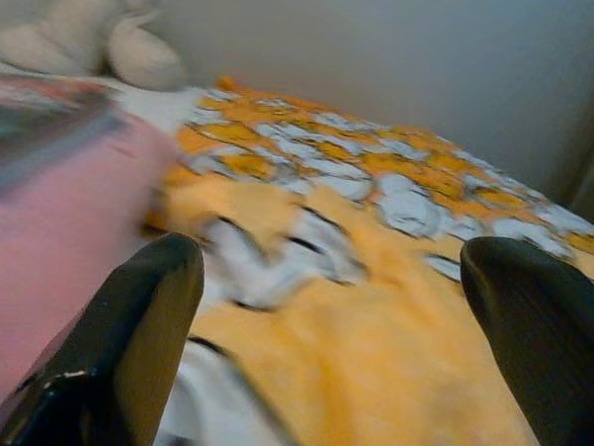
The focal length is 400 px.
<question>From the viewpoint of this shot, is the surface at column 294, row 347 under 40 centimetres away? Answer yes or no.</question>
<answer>yes</answer>
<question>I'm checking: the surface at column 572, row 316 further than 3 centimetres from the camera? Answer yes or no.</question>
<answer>yes</answer>
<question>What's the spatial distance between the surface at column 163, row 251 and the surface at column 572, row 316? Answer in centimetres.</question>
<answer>The distance is about 8 centimetres.</answer>
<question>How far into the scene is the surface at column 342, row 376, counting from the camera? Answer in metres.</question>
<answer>That's 0.26 metres.</answer>
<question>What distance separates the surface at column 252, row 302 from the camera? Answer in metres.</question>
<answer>It's 0.34 metres away.</answer>
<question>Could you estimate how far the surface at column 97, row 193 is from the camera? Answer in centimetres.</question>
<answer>About 29 centimetres from the camera.</answer>
